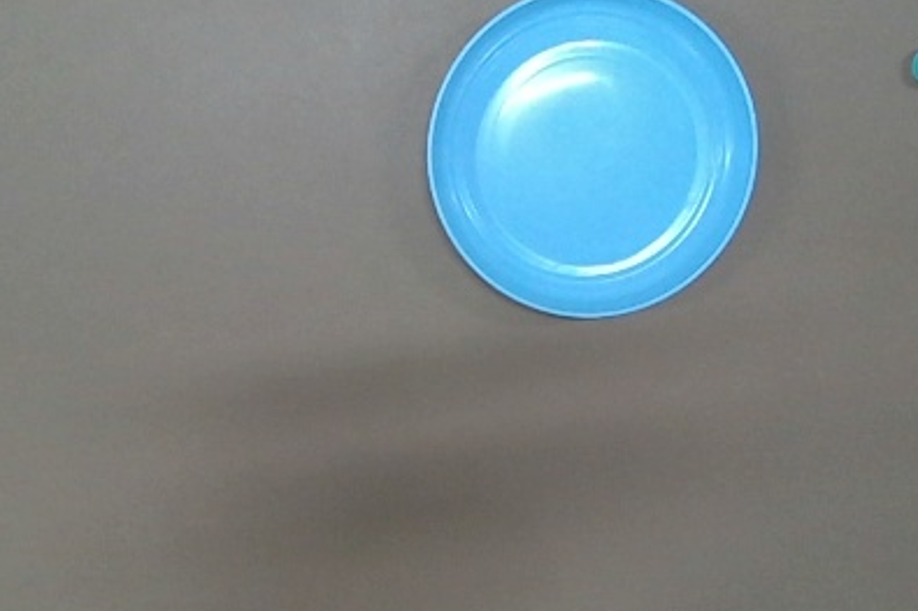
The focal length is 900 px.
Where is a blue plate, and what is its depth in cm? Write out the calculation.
Location: (596, 124)
Endpoints: (428, 151), (756, 151)
Apparent size = 756 − 428 = 328 px
Actual size ≈ 19.6 cm
Depth = focal length × actual size ÷ apparent size = 900 × 19.6 ÷ 328 = 53.8 cm
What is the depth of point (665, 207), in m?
0.553
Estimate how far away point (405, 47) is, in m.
0.544
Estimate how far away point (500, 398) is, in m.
0.580
